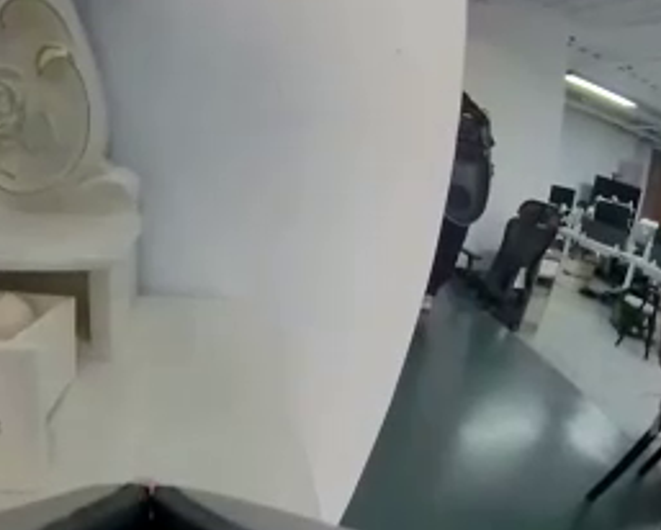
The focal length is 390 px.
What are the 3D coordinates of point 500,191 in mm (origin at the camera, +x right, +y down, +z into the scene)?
(1510, -633, 3648)

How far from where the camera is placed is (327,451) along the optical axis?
1.599 feet

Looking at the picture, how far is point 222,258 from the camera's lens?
0.369 m

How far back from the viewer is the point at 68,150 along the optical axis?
0.264 m

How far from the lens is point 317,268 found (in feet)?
1.329

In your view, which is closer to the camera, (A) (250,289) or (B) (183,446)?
(B) (183,446)

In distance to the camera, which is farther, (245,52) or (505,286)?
(505,286)

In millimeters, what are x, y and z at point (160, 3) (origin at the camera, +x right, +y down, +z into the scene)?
(-124, -231, 283)

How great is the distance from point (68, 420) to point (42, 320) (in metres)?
0.062

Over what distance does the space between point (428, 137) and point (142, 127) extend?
27.4cm

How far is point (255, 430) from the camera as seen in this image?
0.707ft

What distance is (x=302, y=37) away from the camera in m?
0.338

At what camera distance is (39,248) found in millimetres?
189

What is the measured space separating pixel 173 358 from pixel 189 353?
15mm

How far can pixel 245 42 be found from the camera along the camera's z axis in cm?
32.1

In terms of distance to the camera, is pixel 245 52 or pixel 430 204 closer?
pixel 245 52

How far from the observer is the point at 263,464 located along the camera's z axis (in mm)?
192

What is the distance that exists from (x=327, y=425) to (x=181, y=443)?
0.313 m

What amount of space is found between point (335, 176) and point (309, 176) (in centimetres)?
2.5

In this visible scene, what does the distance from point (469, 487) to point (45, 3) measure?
1.862m

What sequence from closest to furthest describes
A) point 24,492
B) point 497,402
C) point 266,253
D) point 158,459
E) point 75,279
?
point 24,492
point 158,459
point 75,279
point 266,253
point 497,402

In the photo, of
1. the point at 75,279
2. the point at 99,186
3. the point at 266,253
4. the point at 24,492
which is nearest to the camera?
the point at 24,492

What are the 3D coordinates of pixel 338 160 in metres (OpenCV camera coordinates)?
(0.010, -0.098, 0.381)
